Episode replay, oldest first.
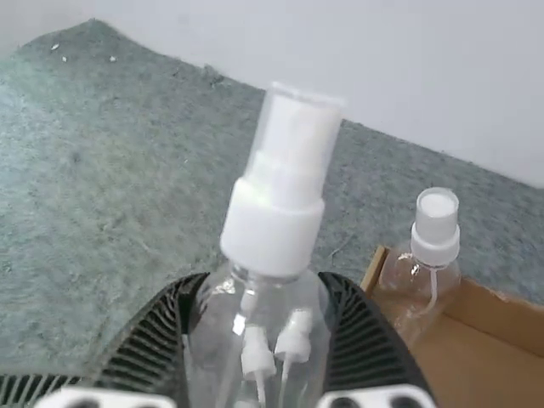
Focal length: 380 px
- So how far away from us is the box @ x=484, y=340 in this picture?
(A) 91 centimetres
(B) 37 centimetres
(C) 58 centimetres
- B
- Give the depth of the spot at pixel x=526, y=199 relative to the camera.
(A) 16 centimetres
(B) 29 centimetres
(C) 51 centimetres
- C
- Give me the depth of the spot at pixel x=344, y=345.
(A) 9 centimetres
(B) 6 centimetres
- A
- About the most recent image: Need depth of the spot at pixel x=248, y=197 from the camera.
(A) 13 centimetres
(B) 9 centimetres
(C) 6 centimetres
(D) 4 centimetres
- B
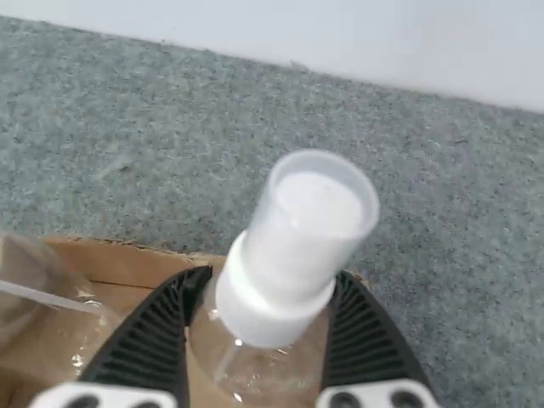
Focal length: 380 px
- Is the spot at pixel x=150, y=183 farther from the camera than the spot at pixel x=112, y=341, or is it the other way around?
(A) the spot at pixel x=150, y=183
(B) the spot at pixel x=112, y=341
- A
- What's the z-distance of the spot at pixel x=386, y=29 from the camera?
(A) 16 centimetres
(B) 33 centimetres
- B
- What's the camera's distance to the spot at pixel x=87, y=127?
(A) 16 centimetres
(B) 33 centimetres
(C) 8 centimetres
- B
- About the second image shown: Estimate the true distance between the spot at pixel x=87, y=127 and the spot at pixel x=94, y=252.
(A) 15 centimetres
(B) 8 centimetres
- A
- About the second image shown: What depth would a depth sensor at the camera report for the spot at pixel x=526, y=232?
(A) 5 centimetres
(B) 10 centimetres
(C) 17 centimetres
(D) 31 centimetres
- D
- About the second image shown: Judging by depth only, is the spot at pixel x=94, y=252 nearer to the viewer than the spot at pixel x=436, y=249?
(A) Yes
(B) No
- A
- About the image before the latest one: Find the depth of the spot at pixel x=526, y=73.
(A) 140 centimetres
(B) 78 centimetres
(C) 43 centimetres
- C
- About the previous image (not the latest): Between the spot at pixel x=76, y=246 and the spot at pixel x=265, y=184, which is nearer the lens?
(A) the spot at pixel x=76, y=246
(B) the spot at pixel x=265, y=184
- B
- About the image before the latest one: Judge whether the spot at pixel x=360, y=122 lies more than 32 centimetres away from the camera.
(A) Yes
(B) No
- A
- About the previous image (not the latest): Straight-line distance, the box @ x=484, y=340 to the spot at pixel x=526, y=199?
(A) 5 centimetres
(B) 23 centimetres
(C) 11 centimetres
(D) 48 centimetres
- B
